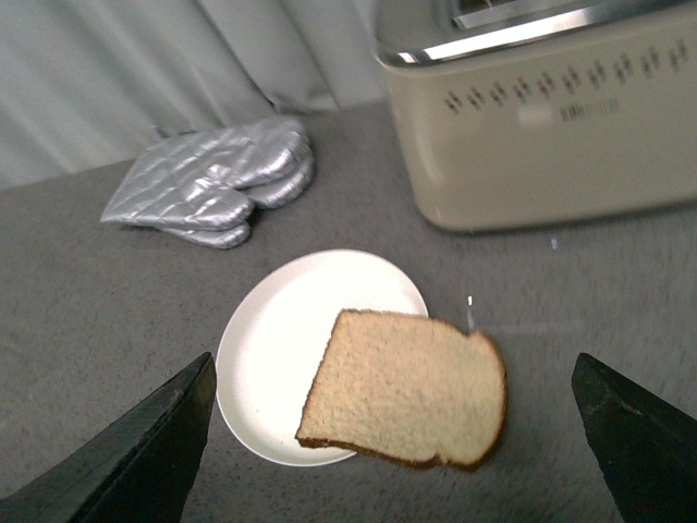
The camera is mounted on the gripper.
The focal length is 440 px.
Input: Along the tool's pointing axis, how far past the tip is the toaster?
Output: Close to 0.204 m.
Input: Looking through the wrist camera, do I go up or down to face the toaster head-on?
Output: Should be up.
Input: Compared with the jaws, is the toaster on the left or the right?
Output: Pretty sure it's right.
